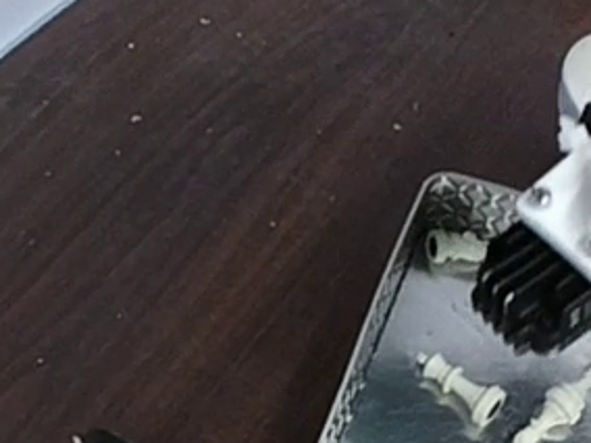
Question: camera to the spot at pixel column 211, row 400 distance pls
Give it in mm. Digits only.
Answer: 331

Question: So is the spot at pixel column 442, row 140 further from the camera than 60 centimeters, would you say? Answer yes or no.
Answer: no

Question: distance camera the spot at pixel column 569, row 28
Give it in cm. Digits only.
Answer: 50.0

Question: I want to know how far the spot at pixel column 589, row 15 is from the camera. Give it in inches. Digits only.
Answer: 20.1

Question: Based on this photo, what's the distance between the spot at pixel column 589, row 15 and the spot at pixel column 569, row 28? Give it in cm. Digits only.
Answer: 3.1

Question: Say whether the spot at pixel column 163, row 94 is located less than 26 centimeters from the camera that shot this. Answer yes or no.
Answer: no

